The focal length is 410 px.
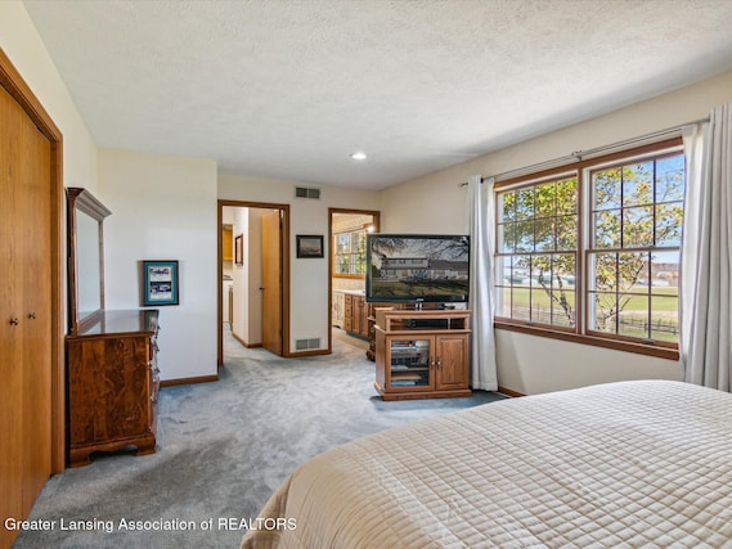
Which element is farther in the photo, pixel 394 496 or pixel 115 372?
pixel 115 372

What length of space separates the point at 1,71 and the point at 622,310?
3.83 meters

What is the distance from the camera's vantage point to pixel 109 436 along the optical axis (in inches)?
105

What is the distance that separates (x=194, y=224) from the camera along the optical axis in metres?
4.45

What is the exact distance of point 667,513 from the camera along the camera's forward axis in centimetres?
90

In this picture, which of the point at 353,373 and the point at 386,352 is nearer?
the point at 386,352

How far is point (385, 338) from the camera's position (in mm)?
3948

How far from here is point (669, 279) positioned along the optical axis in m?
2.76

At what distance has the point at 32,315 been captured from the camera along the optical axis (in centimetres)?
209

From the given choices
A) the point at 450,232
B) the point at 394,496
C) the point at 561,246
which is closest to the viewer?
the point at 394,496

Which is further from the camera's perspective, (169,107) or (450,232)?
(450,232)

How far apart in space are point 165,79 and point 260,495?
2540 millimetres

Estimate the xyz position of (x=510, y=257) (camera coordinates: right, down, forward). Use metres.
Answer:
(1.45, -0.17, 4.02)

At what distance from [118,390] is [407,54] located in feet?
8.93

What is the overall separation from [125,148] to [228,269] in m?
5.56

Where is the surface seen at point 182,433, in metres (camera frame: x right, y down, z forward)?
(-1.38, 1.20, 3.07)

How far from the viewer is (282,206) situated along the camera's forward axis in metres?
5.47

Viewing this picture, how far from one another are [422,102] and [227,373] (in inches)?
146

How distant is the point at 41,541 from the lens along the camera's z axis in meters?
1.86

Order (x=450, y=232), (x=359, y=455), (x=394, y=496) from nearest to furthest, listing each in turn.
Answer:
(x=394, y=496), (x=359, y=455), (x=450, y=232)

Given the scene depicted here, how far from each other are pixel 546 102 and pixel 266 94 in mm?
1944

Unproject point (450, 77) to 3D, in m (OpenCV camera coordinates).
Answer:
(0.53, -1.21, 2.48)

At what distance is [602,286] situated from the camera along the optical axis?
3194 millimetres
